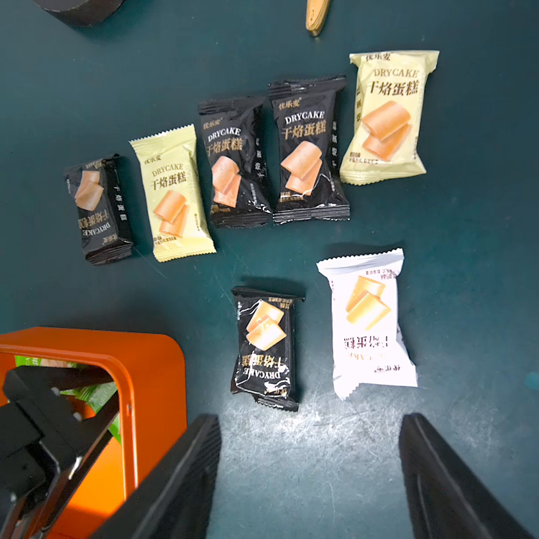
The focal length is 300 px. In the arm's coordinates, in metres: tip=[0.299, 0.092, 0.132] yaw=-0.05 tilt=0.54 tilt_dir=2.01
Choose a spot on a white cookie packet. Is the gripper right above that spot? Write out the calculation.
White cookie packet: pixel (369, 352)
Spot straight below the gripper: (341, 349)
Offset right in the image ≈ 0.018 m
Offset up in the image ≈ -0.001 m
Image right, in the arm's axes = (cos(yaw), sin(yaw)) = (cos(-0.05), sin(-0.05)) = (0.999, -0.050)
Image up, in the arm's axes = (-sin(yaw), cos(yaw)) = (0.050, 0.999)
Move = offset right * image right + offset up * image up = 0.018 * (0.999, -0.050) + (-0.001) * (0.050, 0.999) = (0.018, -0.002) m
Goal = tip + move = (0.299, 0.092) + (0.018, -0.002) = (0.317, 0.090) m
Distance to move = sqrt(0.018^2 + (-0.002)^2) = 0.018 m
Lined up (within 0.02 m)? 0.018 < 0.02, so yes
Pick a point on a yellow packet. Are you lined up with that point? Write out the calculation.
Yellow packet: pixel (165, 150)
Spot straight below the gripper: (341, 349)
Offset right in the image ≈ -0.137 m
Offset up in the image ≈ 0.136 m
Image right, in the arm's axes = (cos(yaw), sin(yaw)) = (cos(-0.05), sin(-0.05)) = (0.999, -0.050)
Image up, in the arm's axes = (-sin(yaw), cos(yaw)) = (0.050, 0.999)
Move = offset right * image right + offset up * image up = -0.137 * (0.999, -0.050) + 0.136 * (0.050, 0.999) = (-0.130, 0.143) m
Goal = tip + move = (0.299, 0.092) + (-0.130, 0.143) = (0.169, 0.235) m
Distance to move = sqrt((-0.130)^2 + 0.143^2) = 0.193 m
Lined up (within 0.02 m)? 0.193 >= 0.02, so no
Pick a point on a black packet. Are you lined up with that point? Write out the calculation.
Black packet: pixel (312, 197)
Spot straight below the gripper: (341, 349)
Offset right in the image ≈ -0.020 m
Offset up in the image ≈ 0.095 m
Image right, in the arm's axes = (cos(yaw), sin(yaw)) = (cos(-0.05), sin(-0.05)) = (0.999, -0.050)
Image up, in the arm's axes = (-sin(yaw), cos(yaw)) = (0.050, 0.999)
Move = offset right * image right + offset up * image up = -0.020 * (0.999, -0.050) + 0.095 * (0.050, 0.999) = (-0.015, 0.096) m
Goal = tip + move = (0.299, 0.092) + (-0.015, 0.096) = (0.284, 0.188) m
Distance to move = sqrt((-0.015)^2 + 0.096^2) = 0.097 m
Lined up (within 0.02 m)? 0.097 >= 0.02, so no
